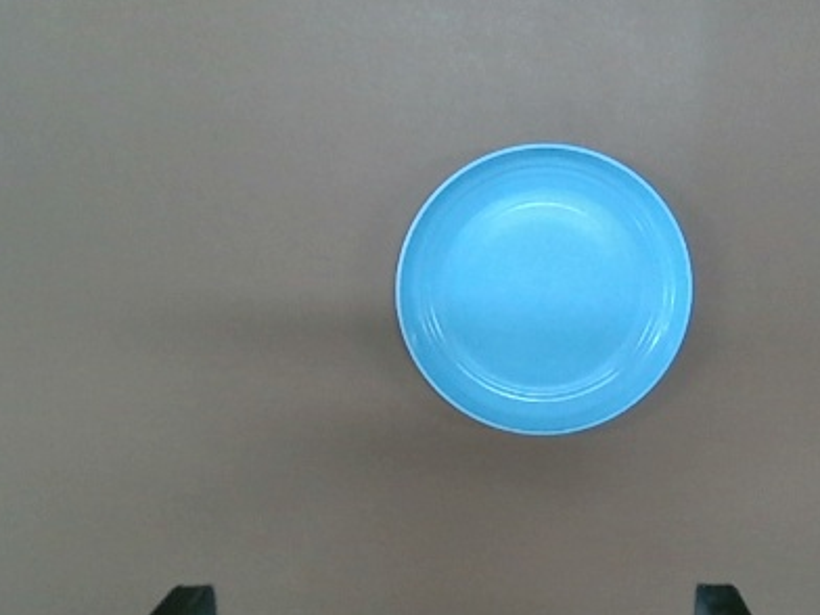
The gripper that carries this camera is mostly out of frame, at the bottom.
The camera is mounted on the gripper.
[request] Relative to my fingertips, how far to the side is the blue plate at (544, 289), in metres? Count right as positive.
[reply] 0.034
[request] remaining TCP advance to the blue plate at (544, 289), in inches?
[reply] 15.7
